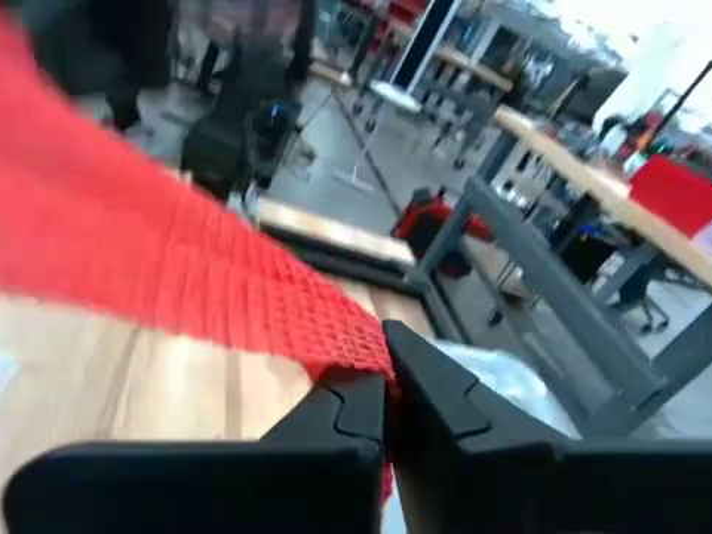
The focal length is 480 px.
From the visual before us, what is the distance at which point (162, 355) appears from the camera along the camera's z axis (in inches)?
17.93

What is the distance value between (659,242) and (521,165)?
3.143 ft

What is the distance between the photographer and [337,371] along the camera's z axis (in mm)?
77

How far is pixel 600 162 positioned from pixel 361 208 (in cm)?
167.9

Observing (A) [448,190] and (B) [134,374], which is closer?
(B) [134,374]

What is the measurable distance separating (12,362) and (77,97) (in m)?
0.323

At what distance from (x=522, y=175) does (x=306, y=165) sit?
1.670 m

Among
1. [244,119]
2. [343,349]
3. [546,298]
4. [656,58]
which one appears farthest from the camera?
[656,58]

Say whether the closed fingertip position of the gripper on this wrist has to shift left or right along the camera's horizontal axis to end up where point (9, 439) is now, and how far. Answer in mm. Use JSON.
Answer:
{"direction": "left", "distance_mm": 256}

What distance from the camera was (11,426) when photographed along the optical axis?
1.106 feet

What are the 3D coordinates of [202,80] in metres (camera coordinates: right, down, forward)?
(-1.044, -1.263, 3.162)

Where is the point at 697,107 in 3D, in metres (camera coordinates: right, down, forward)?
(2.502, -1.170, 3.611)

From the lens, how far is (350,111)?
4.975 m

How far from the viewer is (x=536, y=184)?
2.060 m

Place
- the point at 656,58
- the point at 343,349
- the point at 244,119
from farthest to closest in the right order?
the point at 656,58 → the point at 244,119 → the point at 343,349

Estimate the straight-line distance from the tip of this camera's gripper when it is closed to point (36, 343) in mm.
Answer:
410

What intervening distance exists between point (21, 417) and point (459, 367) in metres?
0.391

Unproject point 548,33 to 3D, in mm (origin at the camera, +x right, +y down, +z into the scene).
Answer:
(1882, -2299, 4763)

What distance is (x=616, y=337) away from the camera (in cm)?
126.3

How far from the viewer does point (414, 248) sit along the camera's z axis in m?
2.634

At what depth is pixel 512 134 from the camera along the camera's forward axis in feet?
6.368

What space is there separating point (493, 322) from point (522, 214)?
2.588 feet

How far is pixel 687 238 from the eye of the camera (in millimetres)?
1172

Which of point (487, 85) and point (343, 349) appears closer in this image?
point (343, 349)

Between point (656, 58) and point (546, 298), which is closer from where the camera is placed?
point (546, 298)

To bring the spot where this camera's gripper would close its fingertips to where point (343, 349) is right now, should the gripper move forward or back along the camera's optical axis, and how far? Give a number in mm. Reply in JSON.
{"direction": "back", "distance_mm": 22}

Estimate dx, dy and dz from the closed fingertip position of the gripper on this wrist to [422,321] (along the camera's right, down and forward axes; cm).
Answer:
(9.4, 6.4, 61.9)
